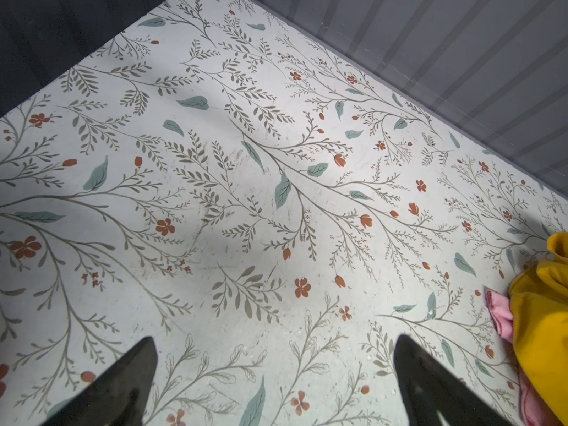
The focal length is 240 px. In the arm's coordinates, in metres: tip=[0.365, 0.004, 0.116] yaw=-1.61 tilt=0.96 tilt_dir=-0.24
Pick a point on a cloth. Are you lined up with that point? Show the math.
Cloth: pixel (552, 300)
Going straight down, the gripper lands at: (235, 347)
Gap right in the picture ≈ 0.318 m
Gap up in the picture ≈ 0.036 m
Picture right, in the arm's axes = (cos(yaw), sin(yaw)) = (cos(-1.61), sin(-1.61)) = (-0.039, -0.999)
Picture up, in the arm's axes = (-sin(yaw), cos(yaw)) = (0.999, -0.039)
Move = gap right · picture right + gap up · picture up = 0.318 · (-0.039, -0.999) + 0.036 · (0.999, -0.039) = (0.024, -0.319) m
Target = tip + move = (0.365, 0.004) + (0.024, -0.319) = (0.389, -0.315) m
Distance to move = √(0.024² + (-0.319)²) = 0.320 m
Lined up (within 0.02 m)? 0.320 ≥ 0.02, so no
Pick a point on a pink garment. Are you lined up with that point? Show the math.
Pink garment: pixel (500, 308)
Going straight down, the gripper lands at: (235, 347)
Gap right in the picture ≈ 0.279 m
Gap up in the picture ≈ 0.031 m
Picture right, in the arm's axes = (cos(yaw), sin(yaw)) = (cos(-1.61), sin(-1.61)) = (-0.039, -0.999)
Picture up, in the arm's axes = (-sin(yaw), cos(yaw)) = (0.999, -0.039)
Move = gap right · picture right + gap up · picture up = 0.279 · (-0.039, -0.999) + 0.031 · (0.999, -0.039) = (0.020, -0.280) m
Target = tip + move = (0.365, 0.004) + (0.020, -0.280) = (0.385, -0.276) m
Distance to move = √(0.020² + (-0.280)²) = 0.281 m
Lined up (within 0.02 m)? 0.281 ≥ 0.02, so no
